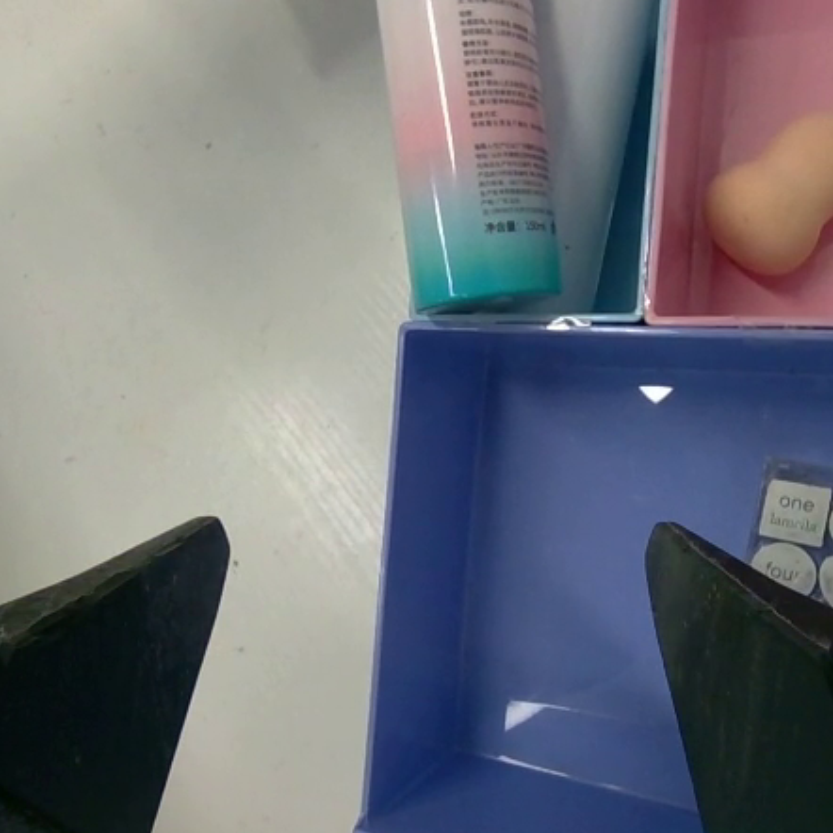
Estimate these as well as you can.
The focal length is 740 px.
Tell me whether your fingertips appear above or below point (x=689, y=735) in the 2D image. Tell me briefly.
In the 2D image, the fingertips are above point (x=689, y=735).
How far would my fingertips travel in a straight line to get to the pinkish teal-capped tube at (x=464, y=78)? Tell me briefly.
Roughly 12.5 centimeters.
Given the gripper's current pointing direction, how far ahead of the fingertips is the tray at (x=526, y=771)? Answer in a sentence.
It's 0.5 centimeters.
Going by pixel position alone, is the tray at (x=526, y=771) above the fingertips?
No.
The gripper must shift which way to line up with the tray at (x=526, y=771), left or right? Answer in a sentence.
Pretty sure it's right.
